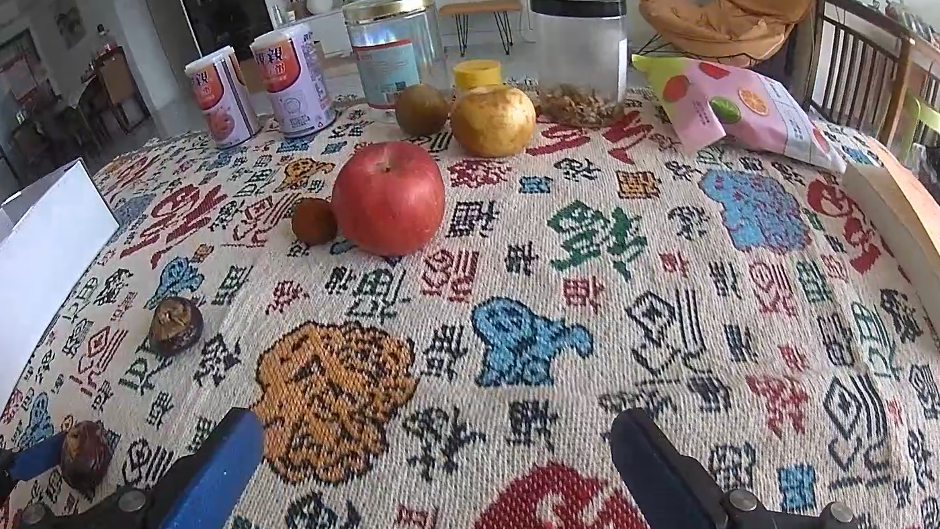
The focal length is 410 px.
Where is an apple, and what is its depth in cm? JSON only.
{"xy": [388, 206], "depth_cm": 20.8}
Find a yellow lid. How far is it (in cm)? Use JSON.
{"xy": [479, 73], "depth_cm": 33.2}
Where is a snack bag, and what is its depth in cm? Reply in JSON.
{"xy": [744, 112], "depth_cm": 23.5}
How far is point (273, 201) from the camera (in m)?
0.32
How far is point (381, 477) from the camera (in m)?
0.15
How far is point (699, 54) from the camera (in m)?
1.17
